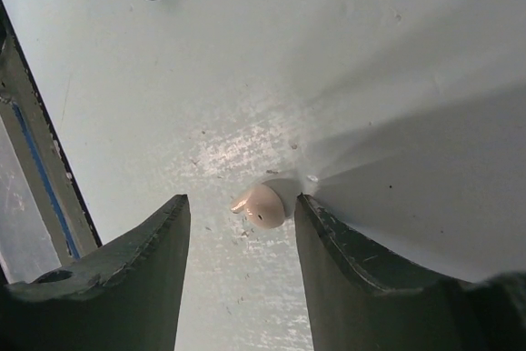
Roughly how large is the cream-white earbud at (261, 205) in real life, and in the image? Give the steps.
Physical span: about 2.1 cm
Endpoints: (243, 194), (284, 219)
Span in the image = sqrt((284 - 243)^2 + (219 - 194)^2) = 48 px
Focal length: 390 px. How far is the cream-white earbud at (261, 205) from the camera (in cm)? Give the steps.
Distance from the camera = focal length * physical span / span in the image = 390 * 2.1 / 48 = 17.1 cm
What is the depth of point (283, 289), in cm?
17.5
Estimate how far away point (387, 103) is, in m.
0.115
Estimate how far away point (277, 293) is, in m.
0.179
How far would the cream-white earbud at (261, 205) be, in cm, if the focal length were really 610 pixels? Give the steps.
Distance from the camera = focal length * physical span / span in the image = 610 * 2.1 / 48 = 26.7 cm
